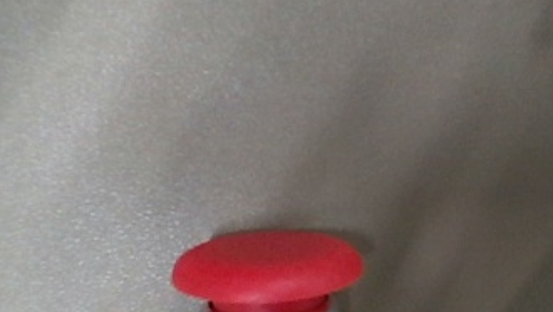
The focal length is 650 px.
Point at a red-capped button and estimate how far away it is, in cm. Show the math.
Location: (262, 277)
Edges: (173, 278), (359, 278)
Span in pixels = 359 - 173 = 186 px
Real span ~ 3.6 cm
Depth = focal length * real span / span in pixels = 650 * 3.6 / 186 = 12.6 cm
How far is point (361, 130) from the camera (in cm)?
14.9
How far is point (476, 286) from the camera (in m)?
0.15
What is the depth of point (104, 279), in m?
0.15
